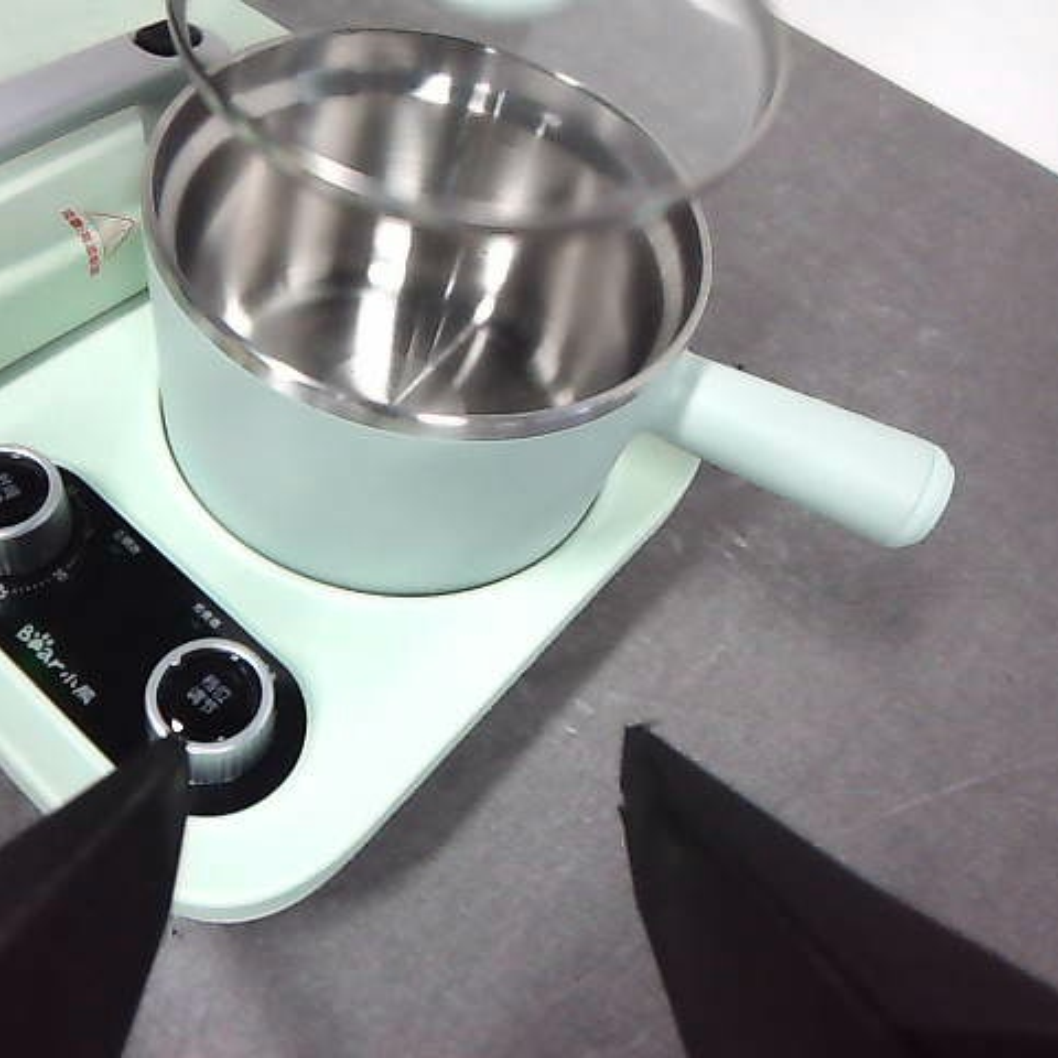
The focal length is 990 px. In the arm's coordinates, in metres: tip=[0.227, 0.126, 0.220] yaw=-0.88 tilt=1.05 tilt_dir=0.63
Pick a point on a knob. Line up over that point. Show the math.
Knob: at (1, 497)
Spot straight below the gripper: below the picture
Gap right in the picture ≈ -0.101 m
Gap up in the picture ≈ 0.125 m
Picture right, in the arm's axes = (cos(yaw), sin(yaw)) = (cos(-0.88), sin(-0.88)) = (0.637, -0.771)
Picture up, in the arm's axes = (-sin(yaw), cos(yaw)) = (0.771, 0.637)
Move = gap right × picture right + gap up × picture up = -0.101 × (0.637, -0.771) + 0.125 × (0.771, 0.637) = (0.032, 0.157) m
Target = tip + move = (0.227, 0.126) + (0.032, 0.157) = (0.259, 0.283) m
Length of the move = √(0.032² + 0.157²) = 0.160 m
Lined up to begin with (within 0.02 m)? 0.160 ≥ 0.02, so no
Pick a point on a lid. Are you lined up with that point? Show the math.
Lid: at (585, 111)
Spot straight below the gripper: below the picture
Gap right in the picture ≈ 0.057 m
Gap up in the picture ≈ 0.231 m
Picture right, in the arm's axes = (cos(yaw), sin(yaw)) = (cos(-0.88), sin(-0.88)) = (0.637, -0.771)
Picture up, in the arm's axes = (-sin(yaw), cos(yaw)) = (0.771, 0.637)
Move = gap right × picture right + gap up × picture up = 0.057 × (0.637, -0.771) + 0.231 × (0.771, 0.637) = (0.214, 0.103) m
Target = tip + move = (0.227, 0.126) + (0.214, 0.103) = (0.441, 0.229) m
Length of the move = √(0.214² + 0.103²) = 0.237 m
Lined up (within 0.02 m)? 0.237 ≥ 0.02, so no
